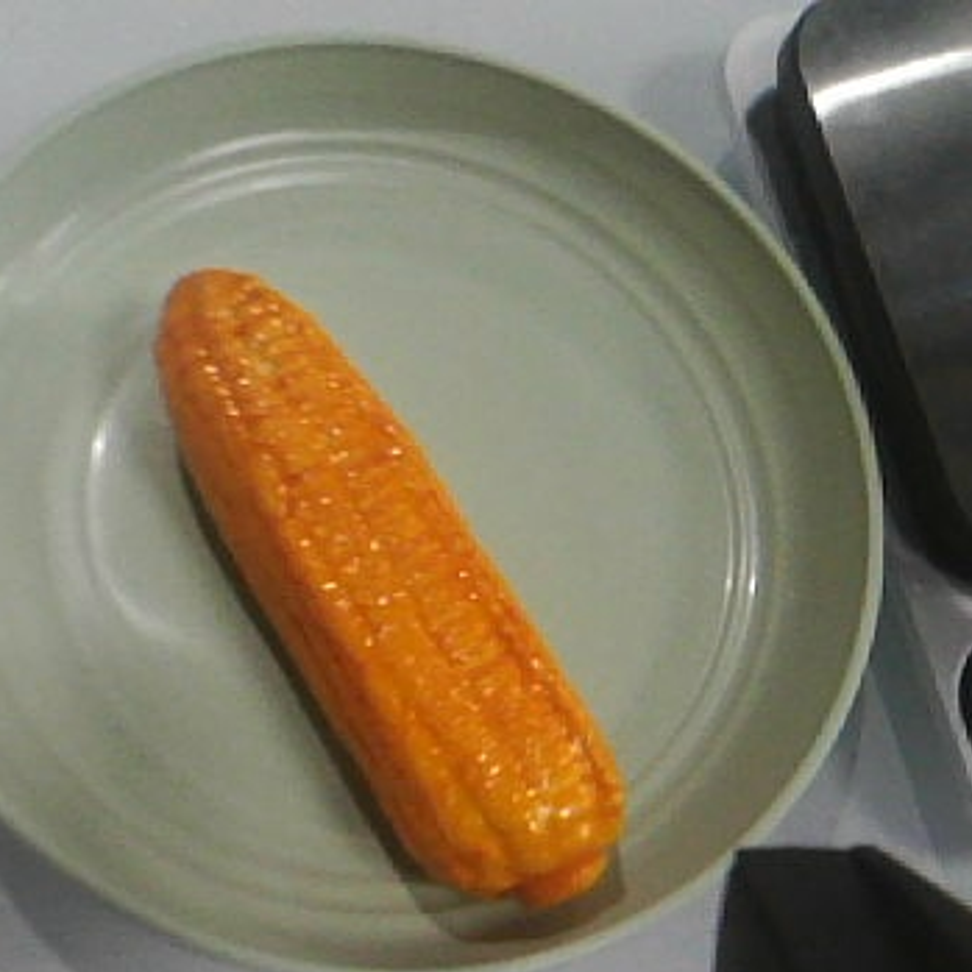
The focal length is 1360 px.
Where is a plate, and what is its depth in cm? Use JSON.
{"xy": [611, 363], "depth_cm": 30.4}
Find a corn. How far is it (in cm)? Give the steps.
Position in the image: (480, 753)
Edge pixels: (182, 279), (568, 894)
Apparent size = sqrt((568 - 182)**2 + (894 - 279)**2) = 726 px
Physical size ~ 13.7 cm
Depth = focal length * physical size / apparent size = 1360 * 13.7 / 726 = 25.7 cm
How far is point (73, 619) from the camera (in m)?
0.270
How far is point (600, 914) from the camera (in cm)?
24.9
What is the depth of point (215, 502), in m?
0.264
